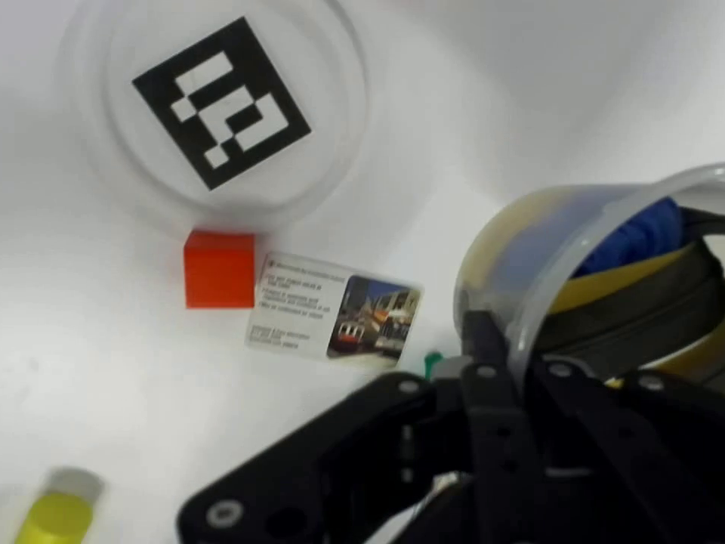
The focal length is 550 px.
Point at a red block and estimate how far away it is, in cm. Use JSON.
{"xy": [221, 270], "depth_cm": 24.3}
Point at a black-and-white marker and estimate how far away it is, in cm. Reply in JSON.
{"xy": [223, 102], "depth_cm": 24.6}
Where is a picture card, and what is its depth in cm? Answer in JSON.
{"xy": [335, 309], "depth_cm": 29.3}
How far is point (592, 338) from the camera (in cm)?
15.7
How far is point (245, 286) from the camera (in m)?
0.248
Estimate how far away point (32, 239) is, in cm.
25.1
